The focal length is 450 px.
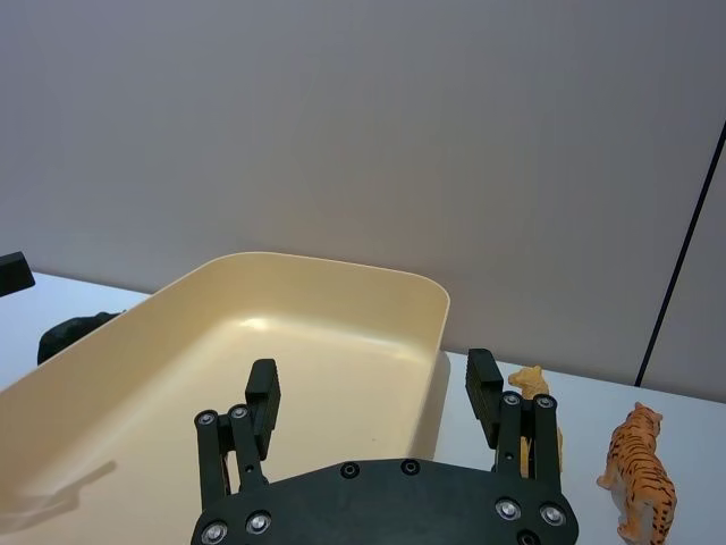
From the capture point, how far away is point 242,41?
0.415 meters

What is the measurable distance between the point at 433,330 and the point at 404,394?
65 millimetres

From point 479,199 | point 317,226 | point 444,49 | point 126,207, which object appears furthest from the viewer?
point 126,207

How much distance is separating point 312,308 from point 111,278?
293 mm

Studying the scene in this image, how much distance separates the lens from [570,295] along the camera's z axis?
1.374ft

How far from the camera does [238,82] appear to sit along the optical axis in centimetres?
43.0

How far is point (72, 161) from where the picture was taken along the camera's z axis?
0.520 meters

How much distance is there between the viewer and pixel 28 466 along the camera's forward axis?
30.7 cm

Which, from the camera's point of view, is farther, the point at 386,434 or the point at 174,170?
the point at 174,170

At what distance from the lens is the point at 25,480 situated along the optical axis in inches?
12.02

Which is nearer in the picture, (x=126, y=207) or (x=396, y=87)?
(x=396, y=87)

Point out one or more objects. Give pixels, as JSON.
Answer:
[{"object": "striped tiger", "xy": [643, 472]}]

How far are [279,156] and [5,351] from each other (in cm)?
34.3

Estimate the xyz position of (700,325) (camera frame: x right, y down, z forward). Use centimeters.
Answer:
(30.1, 4.8, 39.6)

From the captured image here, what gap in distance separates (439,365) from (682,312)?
22.5 centimetres

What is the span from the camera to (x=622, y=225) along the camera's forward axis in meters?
0.383

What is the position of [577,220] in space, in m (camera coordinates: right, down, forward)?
(0.188, -0.046, 0.392)

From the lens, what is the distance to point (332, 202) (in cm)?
45.1
